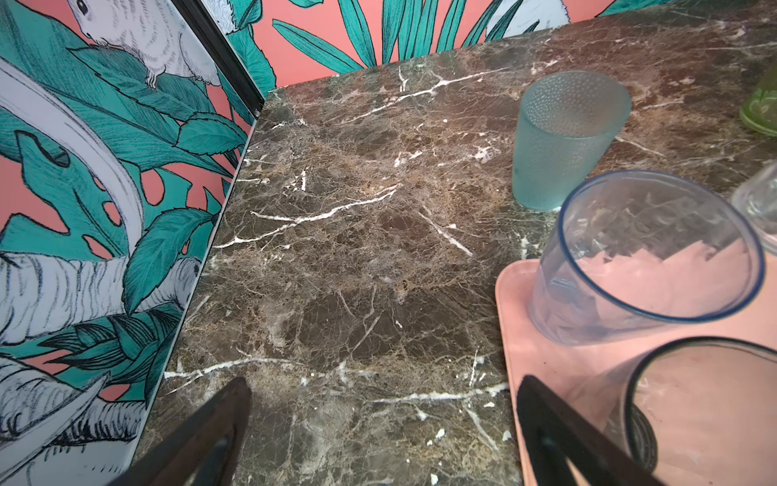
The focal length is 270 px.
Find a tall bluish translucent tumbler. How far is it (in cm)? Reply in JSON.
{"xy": [651, 260], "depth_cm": 18.0}
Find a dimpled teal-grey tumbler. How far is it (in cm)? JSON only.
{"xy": [576, 105], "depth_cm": 23.1}
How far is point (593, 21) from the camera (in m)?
0.44
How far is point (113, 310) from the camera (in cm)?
33.5
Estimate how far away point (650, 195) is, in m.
0.16
